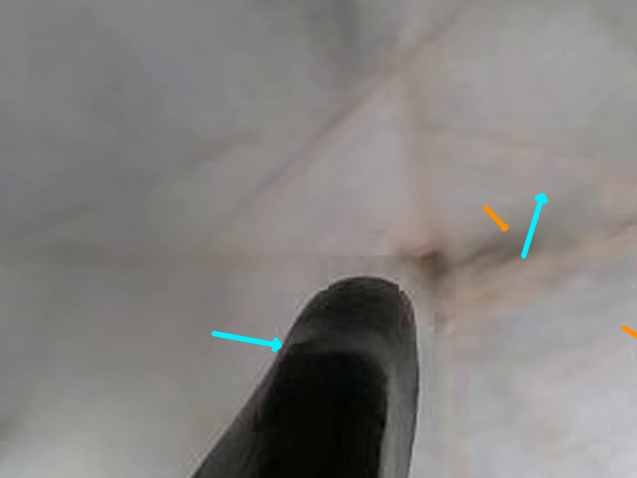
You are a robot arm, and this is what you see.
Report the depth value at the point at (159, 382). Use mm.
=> It's about 652 mm away.
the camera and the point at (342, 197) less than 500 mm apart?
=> No
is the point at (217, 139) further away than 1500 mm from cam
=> No
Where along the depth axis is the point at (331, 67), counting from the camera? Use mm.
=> Approximately 660 mm.
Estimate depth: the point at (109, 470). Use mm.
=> I'd estimate 650 mm.
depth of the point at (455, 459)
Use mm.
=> About 639 mm from the camera.
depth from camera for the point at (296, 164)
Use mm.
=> 657 mm or so.
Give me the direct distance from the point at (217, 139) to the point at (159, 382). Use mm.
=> Somewhere around 180 mm.
